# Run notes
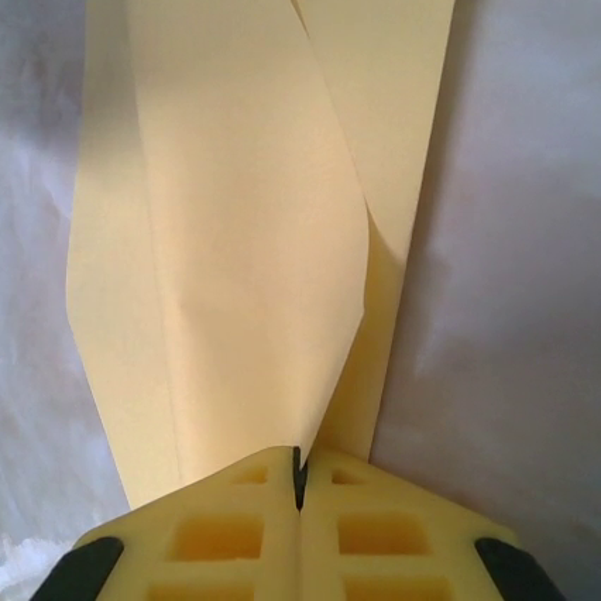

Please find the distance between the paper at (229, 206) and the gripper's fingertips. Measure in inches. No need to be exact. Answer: roughly 2 inches
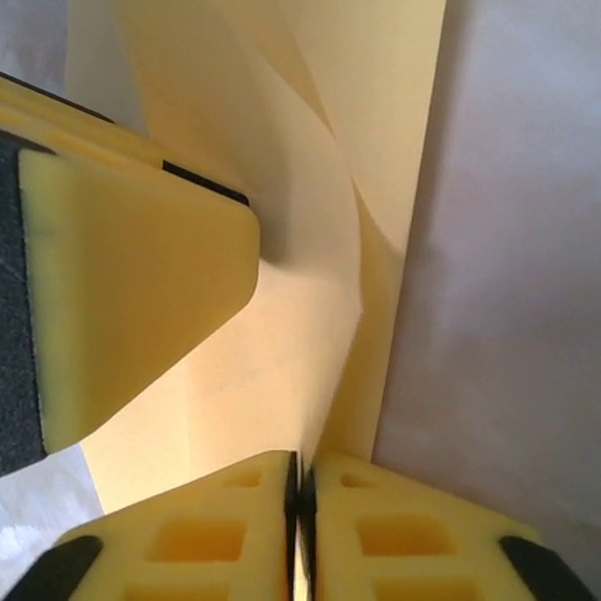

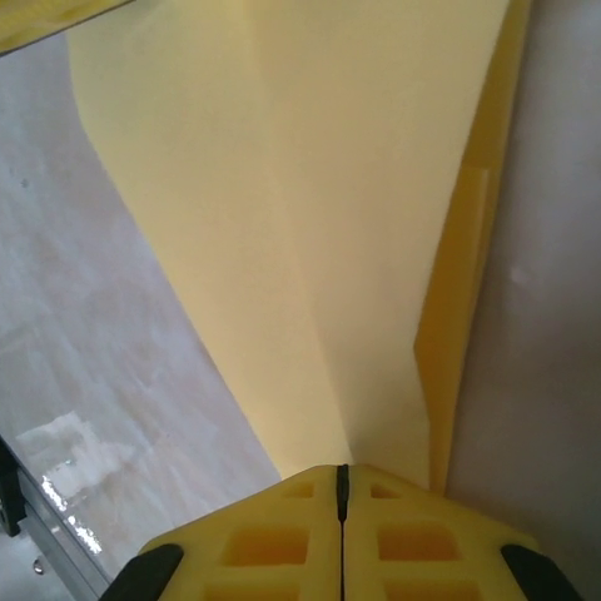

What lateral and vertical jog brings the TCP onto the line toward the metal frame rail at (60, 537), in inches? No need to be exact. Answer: Needs 6 inches to the left and 6 inches down to point at the metal frame rail at (60, 537).
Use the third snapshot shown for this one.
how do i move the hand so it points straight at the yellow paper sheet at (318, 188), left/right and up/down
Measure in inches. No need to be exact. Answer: 0 inches to the left and 2 inches up.
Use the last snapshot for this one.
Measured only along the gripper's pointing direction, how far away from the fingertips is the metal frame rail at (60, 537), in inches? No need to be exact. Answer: Approx. 5 inches.
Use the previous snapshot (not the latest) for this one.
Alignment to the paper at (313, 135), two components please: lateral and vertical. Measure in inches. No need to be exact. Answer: Go 0 inches to the right and 2 inches up.
